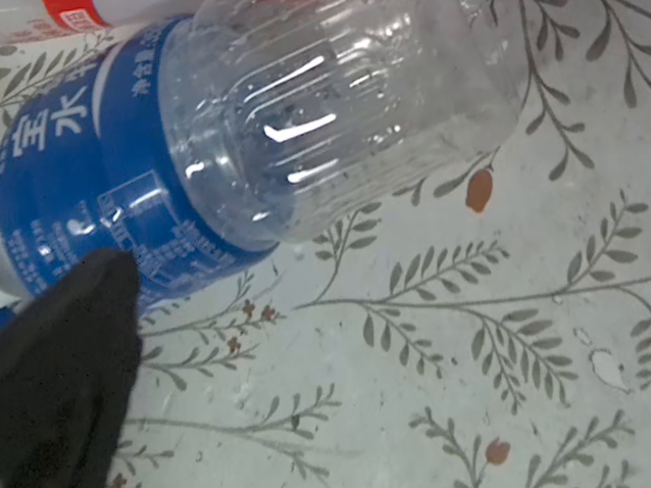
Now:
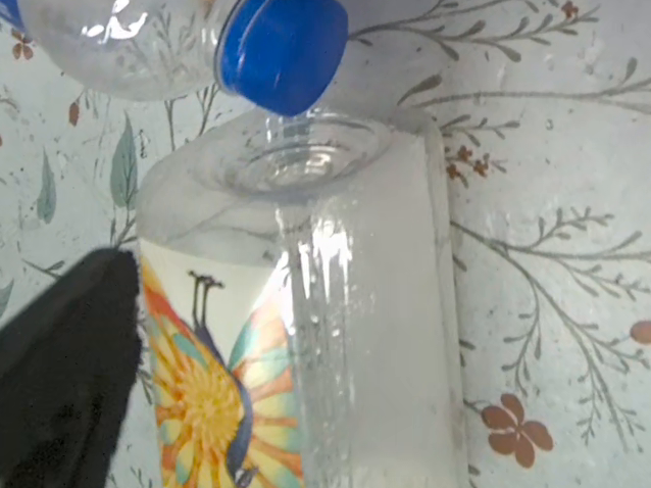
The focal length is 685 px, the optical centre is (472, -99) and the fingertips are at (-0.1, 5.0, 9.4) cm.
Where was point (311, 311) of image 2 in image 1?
out of view
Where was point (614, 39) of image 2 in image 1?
[265, 377]
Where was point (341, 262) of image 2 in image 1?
out of view
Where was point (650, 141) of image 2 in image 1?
[279, 479]
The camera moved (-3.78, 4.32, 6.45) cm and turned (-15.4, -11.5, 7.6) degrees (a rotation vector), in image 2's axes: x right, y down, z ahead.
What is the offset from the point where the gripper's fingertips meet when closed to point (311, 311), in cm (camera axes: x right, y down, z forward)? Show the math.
In image 1: out of view, so can't triangulate
Depth ≈ 13.0 cm
Right of the camera ≈ -3.1 cm
Down from the camera ≈ 7.3 cm
From the fingertips = (right, down, depth) - fingertips = (-3.1, 7.3, 13.0) - (-0.1, 5.0, 9.4) = (-3.0, 2.3, 3.6) cm
Between the fingers? no
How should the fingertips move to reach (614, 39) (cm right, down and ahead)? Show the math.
In image 1: (265, 377)
Lens distortion: small
Corrected for the turn = (265, 377) rotated by (15.4, 11.5, -7.6) degrees = (468, 144)
Shift in x = 468 - 614 = -146 px
Pixels from centre = 468 - 472 = -4 px
Depth = (focal length · move right - pixels from centre · move ahead) / shift = (685 · (-3.78) - (-4) · 6.45) / (-146) = (-2589.3 - (-25.8)) / (-146) = -2563.5 / (-146) = 17.6 cm
Right of the camera ≈ 3.6 cm
Down from the camera ≈ 3.3 cm
From the fingertips = (right, down, depth) - fingertips = (3.6, 3.3, 17.6) - (-0.1, 5.0, 9.4) = (3.7, -1.7, 8.2) cm
Between the fingers? no
